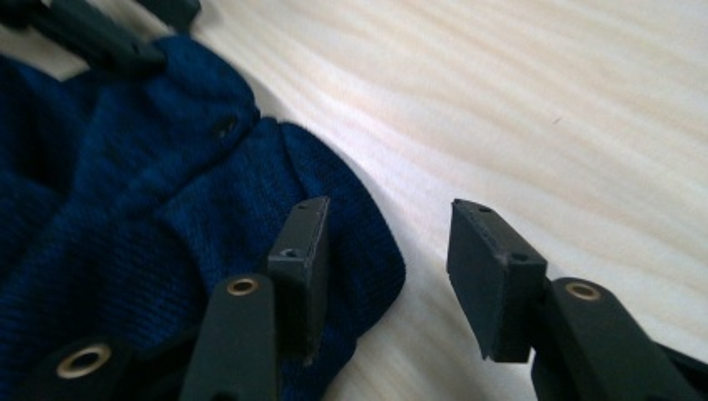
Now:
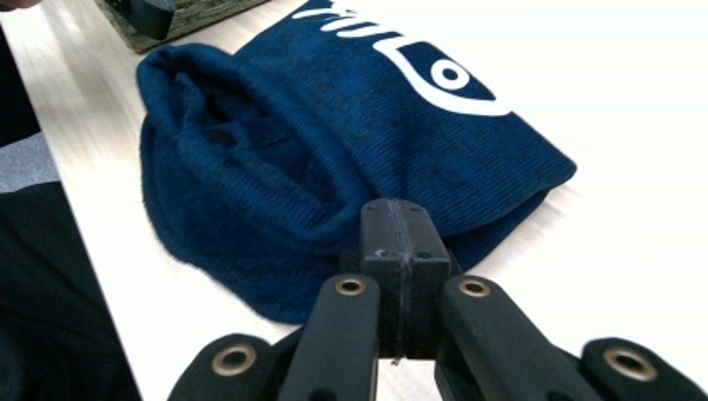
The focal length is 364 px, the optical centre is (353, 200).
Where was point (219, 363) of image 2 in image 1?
on the gripper
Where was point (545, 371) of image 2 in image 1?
on the gripper
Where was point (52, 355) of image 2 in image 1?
out of view
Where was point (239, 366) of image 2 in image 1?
on the gripper
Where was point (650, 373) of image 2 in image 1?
on the gripper
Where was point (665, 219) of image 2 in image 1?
out of view
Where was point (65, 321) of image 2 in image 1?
out of view
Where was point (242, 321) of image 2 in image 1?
out of view
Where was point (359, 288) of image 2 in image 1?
on the gripper
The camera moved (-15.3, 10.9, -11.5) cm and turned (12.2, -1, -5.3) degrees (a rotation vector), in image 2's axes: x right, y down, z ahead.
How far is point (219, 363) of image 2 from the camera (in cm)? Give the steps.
In image 1: it moves with the camera, so can't triangulate
Depth ≈ 5.7 cm
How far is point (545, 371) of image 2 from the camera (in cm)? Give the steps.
In image 1: it moves with the camera, so can't triangulate
Depth ≈ 5.1 cm
